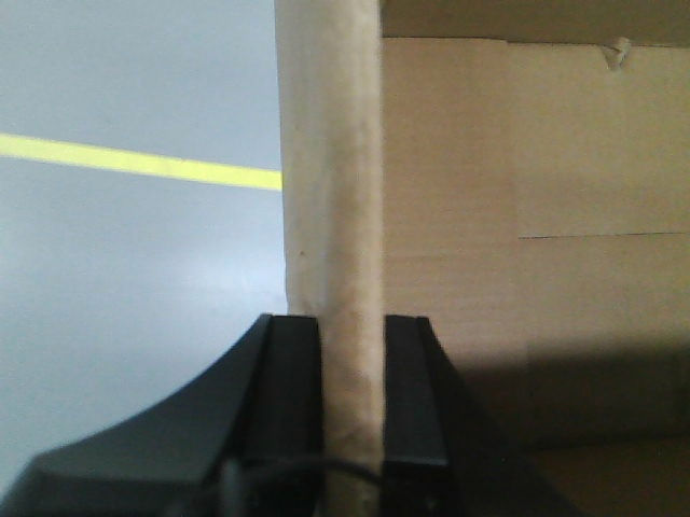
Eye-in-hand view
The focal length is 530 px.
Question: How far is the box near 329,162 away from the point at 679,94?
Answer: approx. 362 mm

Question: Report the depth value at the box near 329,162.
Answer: approx. 85 mm

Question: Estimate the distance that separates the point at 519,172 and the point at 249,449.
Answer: approx. 293 mm

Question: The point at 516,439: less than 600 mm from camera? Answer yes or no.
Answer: yes

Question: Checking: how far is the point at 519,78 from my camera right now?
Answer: approx. 335 mm

